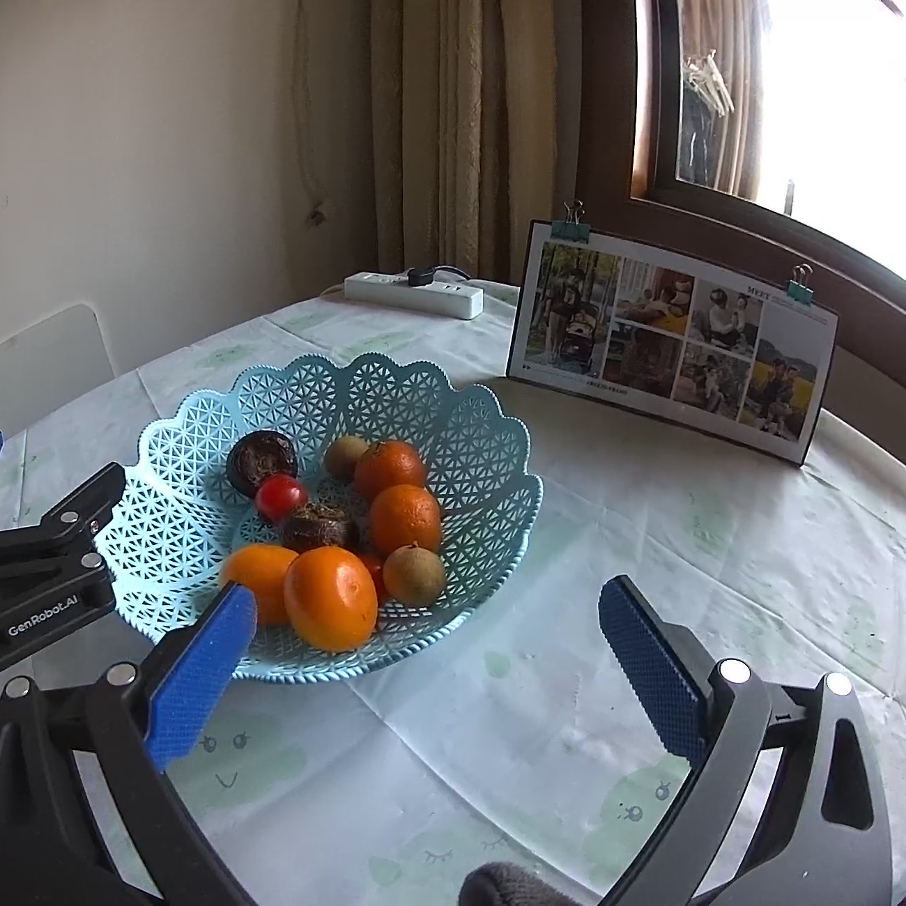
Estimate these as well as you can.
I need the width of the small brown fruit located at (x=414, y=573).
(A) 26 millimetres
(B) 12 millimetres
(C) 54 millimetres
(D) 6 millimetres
A
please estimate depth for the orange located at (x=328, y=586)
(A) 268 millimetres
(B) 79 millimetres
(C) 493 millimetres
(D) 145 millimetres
D
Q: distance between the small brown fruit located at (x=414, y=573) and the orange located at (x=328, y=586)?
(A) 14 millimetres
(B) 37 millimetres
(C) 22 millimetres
B
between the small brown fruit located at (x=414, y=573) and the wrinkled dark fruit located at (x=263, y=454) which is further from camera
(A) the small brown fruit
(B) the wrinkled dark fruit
B
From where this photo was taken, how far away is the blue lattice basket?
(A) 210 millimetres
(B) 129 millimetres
A
